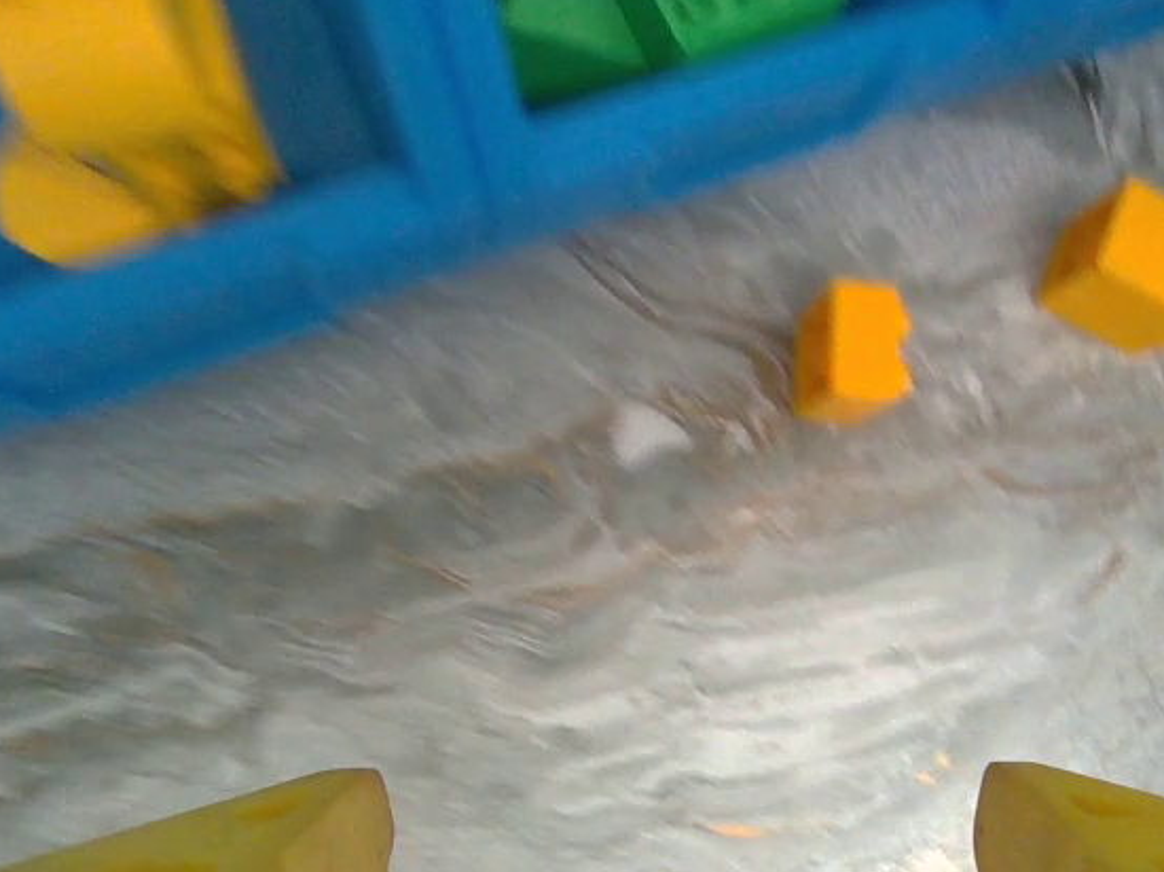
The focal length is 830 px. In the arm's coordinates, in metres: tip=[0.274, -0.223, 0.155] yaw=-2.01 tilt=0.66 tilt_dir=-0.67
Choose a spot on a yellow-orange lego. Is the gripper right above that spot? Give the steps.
Yellow-orange lego: pixel (1139, 267)
Where the gripper would land: (594, 727)
Gap right in the image ~ 0.152 m
Gap up in the image ~ 0.128 m
Image right, in the arm's axes = (cos(yaw), sin(yaw)) = (cos(-2.01), sin(-2.01)) = (-0.425, -0.905)
Image up, in the arm's axes = (-sin(yaw), cos(yaw)) = (0.905, -0.425)
Move = gap right * image right + gap up * image up = 0.152 * (-0.425, -0.905) + 0.128 * (0.905, -0.425) = (0.051, -0.192) m
Goal = tip + move = (0.274, -0.223) + (0.051, -0.192) = (0.325, -0.415) m
Distance to move = sqrt(0.051**2 + (-0.192)**2) = 0.199 m
Lined up (within 0.02 m)? 0.199 >= 0.02, so no
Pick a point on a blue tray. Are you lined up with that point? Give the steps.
Blue tray: pixel (415, 155)
Where the gripper would land: (594, 727)
Gap right in the image ~ -0.043 m
Gap up in the image ~ 0.120 m
Image right, in the arm's axes = (cos(yaw), sin(yaw)) = (cos(-2.01), sin(-2.01)) = (-0.425, -0.905)
Image up, in the arm's axes = (-sin(yaw), cos(yaw)) = (0.905, -0.425)
Move = gap right * image right + gap up * image up = -0.043 * (-0.425, -0.905) + 0.120 * (0.905, -0.425) = (0.127, -0.012) m
Goal = tip + move = (0.274, -0.223) + (0.127, -0.012) = (0.401, -0.235) m
Distance to move = sqrt(0.127**2 + (-0.012)**2) = 0.128 m
Lined up (within 0.02 m)? 0.128 >= 0.02, so no
